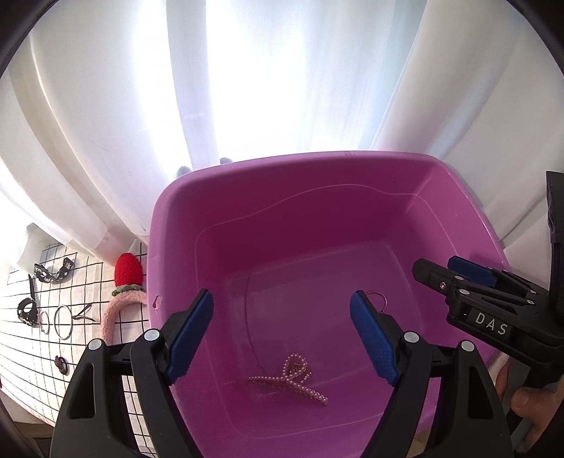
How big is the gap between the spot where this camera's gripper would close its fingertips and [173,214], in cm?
10.7

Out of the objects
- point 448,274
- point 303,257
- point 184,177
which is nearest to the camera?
point 448,274

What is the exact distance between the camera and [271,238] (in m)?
0.279

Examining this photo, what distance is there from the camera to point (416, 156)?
23.0 centimetres

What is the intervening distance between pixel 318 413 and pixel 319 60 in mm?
429

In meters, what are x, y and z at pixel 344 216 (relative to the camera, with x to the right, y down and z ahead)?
(0.085, -0.026, 0.285)

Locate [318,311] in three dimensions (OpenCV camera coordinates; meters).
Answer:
(0.054, 0.113, 0.304)

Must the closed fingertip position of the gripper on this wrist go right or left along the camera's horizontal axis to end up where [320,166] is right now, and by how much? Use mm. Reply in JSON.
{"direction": "right", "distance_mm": 38}

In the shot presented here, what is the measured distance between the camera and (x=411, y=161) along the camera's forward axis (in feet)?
0.749

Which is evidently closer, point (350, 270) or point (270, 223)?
point (270, 223)

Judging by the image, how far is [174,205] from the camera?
0.163 m

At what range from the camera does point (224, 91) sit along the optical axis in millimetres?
197

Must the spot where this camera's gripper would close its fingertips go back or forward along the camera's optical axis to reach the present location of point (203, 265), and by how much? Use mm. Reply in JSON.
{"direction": "forward", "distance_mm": 92}

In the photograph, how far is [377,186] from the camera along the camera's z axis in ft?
0.830

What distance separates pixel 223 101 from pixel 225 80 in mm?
28

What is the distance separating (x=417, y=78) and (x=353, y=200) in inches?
6.98

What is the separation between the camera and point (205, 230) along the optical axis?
0.221 metres

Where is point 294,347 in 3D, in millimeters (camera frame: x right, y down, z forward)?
(18, 157, 274)

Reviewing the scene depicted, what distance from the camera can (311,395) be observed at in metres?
0.198

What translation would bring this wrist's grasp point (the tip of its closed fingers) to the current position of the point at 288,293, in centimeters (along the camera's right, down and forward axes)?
(1.0, 5.2, 18.5)

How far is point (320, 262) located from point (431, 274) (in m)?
0.218

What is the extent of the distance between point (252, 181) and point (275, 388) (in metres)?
0.258

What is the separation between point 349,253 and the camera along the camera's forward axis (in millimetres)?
355

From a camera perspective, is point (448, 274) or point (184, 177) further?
point (184, 177)

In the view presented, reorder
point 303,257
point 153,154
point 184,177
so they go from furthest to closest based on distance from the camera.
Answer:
point 303,257 > point 153,154 > point 184,177

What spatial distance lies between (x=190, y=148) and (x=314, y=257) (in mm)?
244
